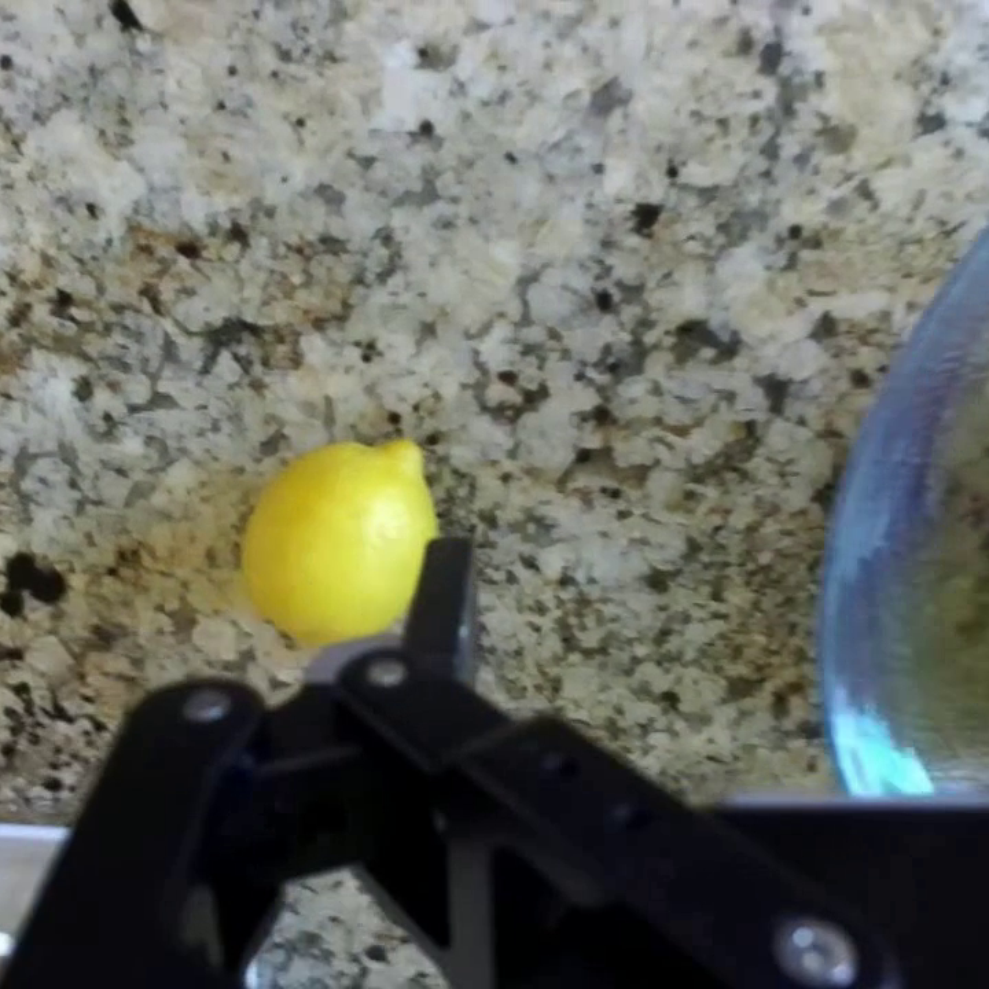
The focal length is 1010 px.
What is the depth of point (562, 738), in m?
0.096
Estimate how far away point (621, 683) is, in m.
0.365
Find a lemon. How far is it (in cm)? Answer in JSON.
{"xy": [344, 519], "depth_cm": 29.7}
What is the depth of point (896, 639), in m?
0.298
